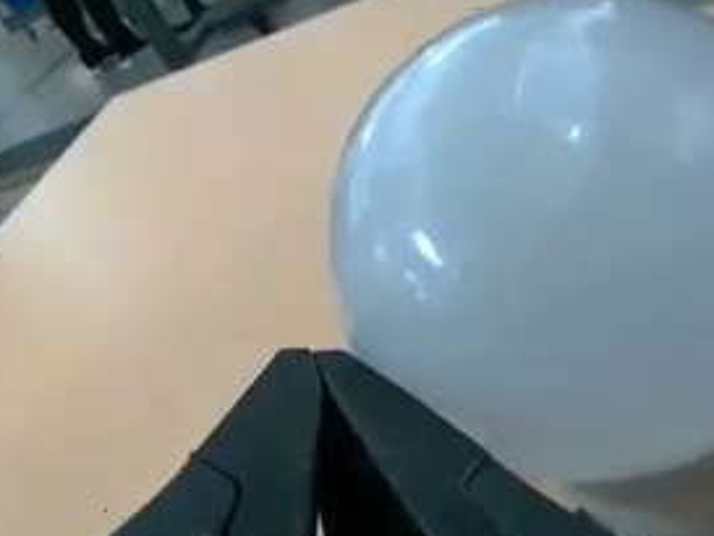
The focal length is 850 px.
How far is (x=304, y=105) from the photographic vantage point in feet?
2.92

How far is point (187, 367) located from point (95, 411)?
8.4 centimetres

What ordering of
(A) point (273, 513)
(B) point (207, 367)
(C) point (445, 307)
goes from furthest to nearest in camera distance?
(B) point (207, 367)
(C) point (445, 307)
(A) point (273, 513)

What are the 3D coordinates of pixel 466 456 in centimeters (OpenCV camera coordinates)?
(0.9, 1.6, 7.7)

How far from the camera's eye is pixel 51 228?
0.99 meters

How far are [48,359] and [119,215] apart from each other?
0.730 feet

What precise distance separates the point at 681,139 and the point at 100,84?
3967 millimetres

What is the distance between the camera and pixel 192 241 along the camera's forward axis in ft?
2.55

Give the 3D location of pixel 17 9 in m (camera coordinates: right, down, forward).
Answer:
(-2.011, -1.536, 4.742)

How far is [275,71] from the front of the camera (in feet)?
3.33

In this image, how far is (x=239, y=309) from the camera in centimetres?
65.2

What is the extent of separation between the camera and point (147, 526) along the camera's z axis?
0.198 ft

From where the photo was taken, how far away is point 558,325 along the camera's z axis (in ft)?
0.34

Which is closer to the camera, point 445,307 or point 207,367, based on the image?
point 445,307

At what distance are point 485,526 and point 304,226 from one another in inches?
25.11

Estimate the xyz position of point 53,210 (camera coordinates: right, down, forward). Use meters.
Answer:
(-0.385, -0.073, 1.031)

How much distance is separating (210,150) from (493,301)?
0.85 meters

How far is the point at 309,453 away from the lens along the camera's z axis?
76 mm

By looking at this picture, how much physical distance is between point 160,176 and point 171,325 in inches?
12.25

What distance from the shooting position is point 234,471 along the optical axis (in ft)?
0.23

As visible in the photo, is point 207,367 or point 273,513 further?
point 207,367

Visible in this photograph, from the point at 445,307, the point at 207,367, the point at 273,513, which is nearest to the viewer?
the point at 273,513
